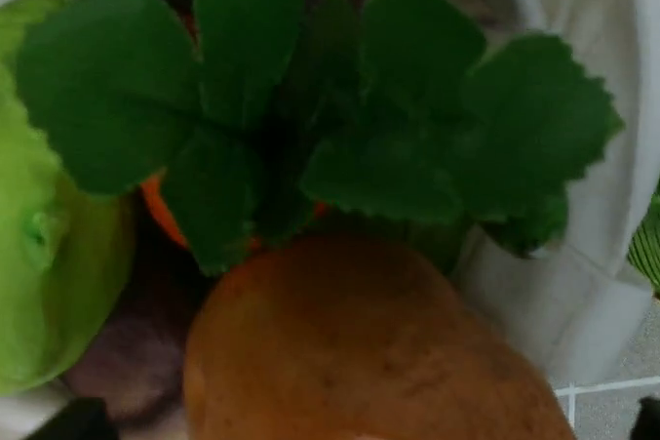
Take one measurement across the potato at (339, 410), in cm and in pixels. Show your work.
True span ~ 6.1 cm
Endpoints: (187, 410), (560, 410)
Span in the image = 560 - 187 = 373 px
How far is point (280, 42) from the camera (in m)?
0.115
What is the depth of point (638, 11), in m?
0.167
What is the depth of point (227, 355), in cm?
14.2
